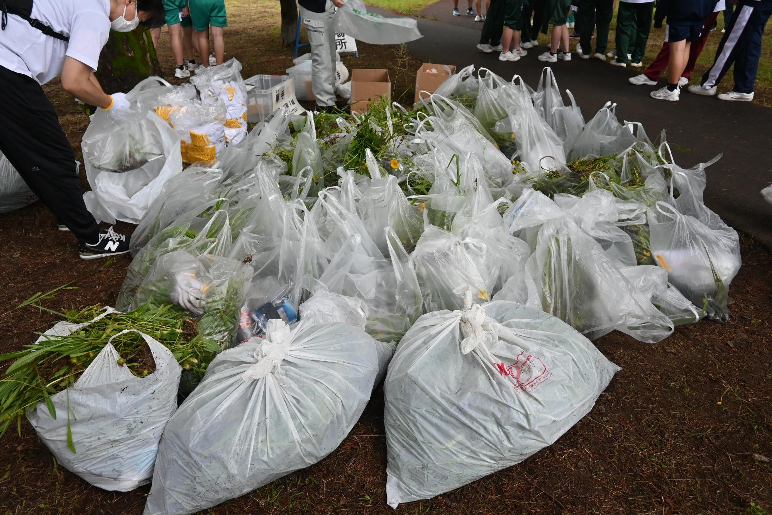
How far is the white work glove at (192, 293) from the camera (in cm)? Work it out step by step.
Edges: (192, 272), (183, 308)
True size ≈ 13.9 cm
Size in the image = √((192 - 183)² + (308 - 272)²) = 37 px
Focal length ≈ 500 px
Distance from the camera = focal length × true size / size in the image = 500 × 13.9 / 37 = 187.8 cm
